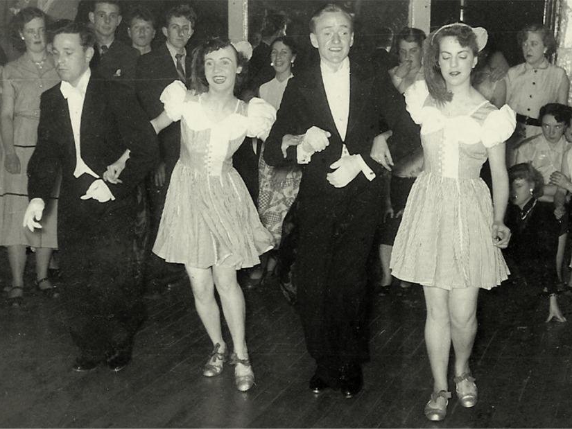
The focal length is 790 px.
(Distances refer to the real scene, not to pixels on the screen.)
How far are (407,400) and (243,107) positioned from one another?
1.40 m

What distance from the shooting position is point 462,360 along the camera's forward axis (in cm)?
319

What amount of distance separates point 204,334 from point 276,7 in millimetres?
1963

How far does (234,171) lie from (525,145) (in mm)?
2174

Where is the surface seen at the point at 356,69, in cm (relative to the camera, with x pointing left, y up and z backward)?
(-29, 59, -325)

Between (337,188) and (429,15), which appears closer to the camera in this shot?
(337,188)

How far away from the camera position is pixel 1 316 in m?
4.15

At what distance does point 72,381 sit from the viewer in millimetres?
3428

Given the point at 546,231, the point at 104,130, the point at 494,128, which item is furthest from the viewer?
the point at 546,231

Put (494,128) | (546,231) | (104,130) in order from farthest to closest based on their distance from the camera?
(546,231) > (104,130) > (494,128)

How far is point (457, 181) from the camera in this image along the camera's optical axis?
2996 millimetres

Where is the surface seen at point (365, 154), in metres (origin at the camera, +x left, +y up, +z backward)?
(-0.32, 0.24, -3.19)

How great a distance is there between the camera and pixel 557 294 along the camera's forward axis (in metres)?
4.28

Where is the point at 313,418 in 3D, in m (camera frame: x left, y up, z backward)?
(-0.11, -0.79, -3.09)

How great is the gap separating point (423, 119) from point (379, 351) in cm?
131

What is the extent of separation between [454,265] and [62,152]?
174cm

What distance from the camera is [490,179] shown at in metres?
4.41

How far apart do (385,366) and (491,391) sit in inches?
20.0

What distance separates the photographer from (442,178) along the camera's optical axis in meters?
3.01

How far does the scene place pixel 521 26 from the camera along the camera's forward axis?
4350 millimetres

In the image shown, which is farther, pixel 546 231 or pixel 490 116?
pixel 546 231

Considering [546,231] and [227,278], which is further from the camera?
[546,231]

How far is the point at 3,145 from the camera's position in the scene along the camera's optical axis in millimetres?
4290
